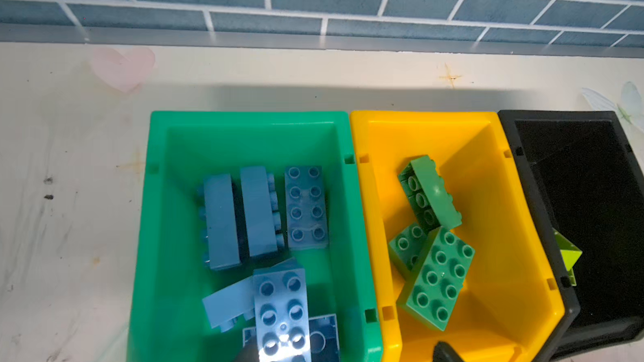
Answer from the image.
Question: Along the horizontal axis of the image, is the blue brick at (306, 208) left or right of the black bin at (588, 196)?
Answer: left

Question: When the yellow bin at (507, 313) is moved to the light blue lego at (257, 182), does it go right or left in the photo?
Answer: left

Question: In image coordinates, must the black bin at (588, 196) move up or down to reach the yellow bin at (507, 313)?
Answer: down

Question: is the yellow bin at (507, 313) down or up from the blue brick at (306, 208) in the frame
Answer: down

